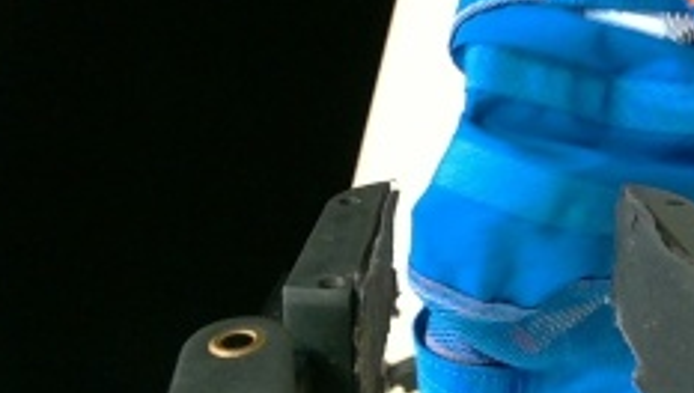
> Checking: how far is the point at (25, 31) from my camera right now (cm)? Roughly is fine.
111 cm.
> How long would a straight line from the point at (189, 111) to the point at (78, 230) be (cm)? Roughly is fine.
28 cm.
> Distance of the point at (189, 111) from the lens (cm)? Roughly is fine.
124 cm.
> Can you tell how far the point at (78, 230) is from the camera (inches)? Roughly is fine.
46 in.
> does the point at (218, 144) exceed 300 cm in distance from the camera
No.
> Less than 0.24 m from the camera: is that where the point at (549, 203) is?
Yes.
